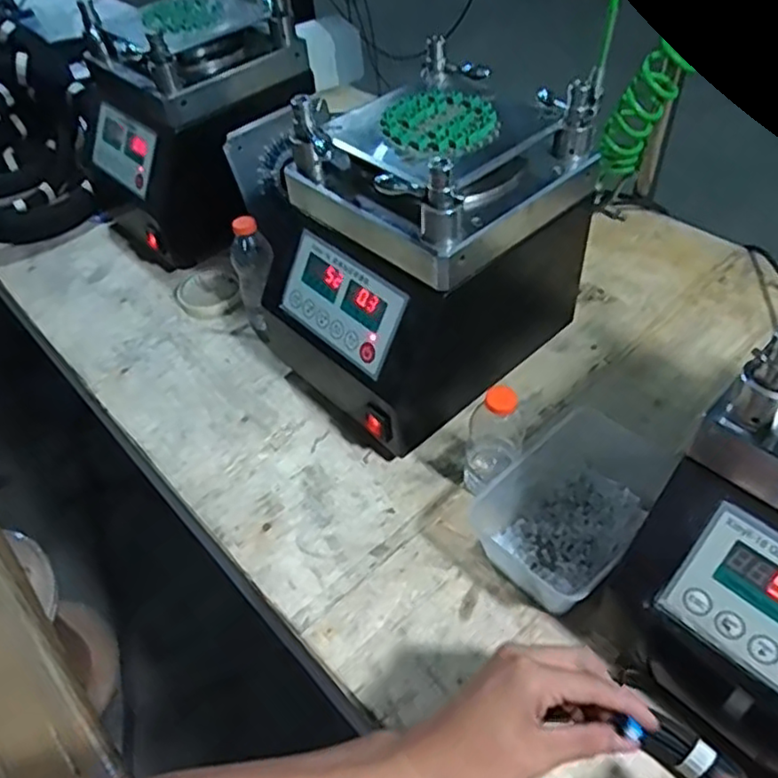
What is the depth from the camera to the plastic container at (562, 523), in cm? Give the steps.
Opposite edges: (631, 431), (505, 576)
Real size across the line of sight ≈ 17.5 cm
Size in pixels = √((631 − 505)² + (576 − 431)²) = 192 px
Focal length ≈ 660 px
Distance = focal length × real size ÷ size in pixels = 660 × 17.5 ÷ 192 = 60.2 cm
